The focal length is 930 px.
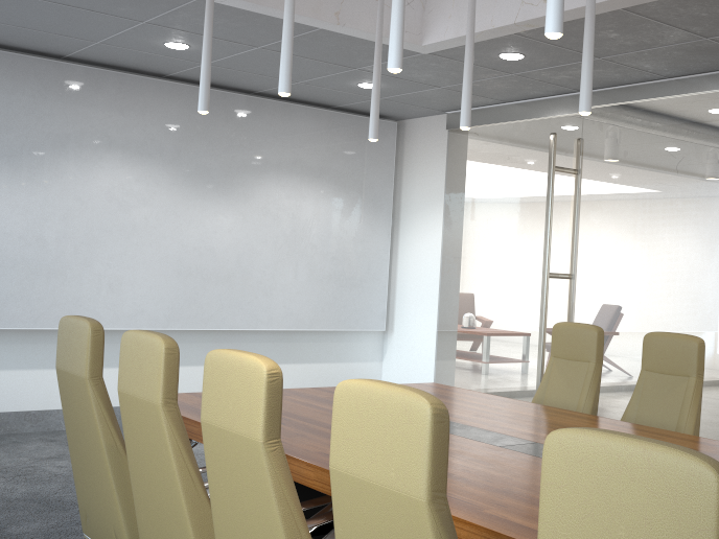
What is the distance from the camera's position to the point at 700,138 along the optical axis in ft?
25.1

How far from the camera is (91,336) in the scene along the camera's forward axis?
4223 millimetres

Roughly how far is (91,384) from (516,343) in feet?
19.1

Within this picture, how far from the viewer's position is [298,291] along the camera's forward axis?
33.6 ft

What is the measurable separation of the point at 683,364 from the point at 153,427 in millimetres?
3440

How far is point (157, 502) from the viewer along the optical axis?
3.80 metres

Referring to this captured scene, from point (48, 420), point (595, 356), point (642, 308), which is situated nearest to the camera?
point (595, 356)

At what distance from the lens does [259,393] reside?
116 inches

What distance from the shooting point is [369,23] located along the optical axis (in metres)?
7.01

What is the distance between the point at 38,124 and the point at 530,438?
5.87 m

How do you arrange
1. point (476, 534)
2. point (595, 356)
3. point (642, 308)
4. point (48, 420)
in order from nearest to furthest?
point (476, 534), point (595, 356), point (642, 308), point (48, 420)

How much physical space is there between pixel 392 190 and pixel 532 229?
2.25 m

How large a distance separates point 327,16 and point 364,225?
4.16 m

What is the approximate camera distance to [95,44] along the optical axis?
8.15m

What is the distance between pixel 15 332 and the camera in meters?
8.75

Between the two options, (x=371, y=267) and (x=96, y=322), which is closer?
(x=96, y=322)

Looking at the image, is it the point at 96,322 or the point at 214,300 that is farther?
the point at 214,300

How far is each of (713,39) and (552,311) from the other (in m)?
3.25

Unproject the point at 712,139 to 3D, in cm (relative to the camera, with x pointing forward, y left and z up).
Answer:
(755, -294, 109)

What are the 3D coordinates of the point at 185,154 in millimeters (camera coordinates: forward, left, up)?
(9419, 1740, 1161)

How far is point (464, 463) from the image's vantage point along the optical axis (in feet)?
13.0

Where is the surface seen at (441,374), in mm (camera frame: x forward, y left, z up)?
(10253, -912, -1164)

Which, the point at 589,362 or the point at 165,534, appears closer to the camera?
the point at 165,534
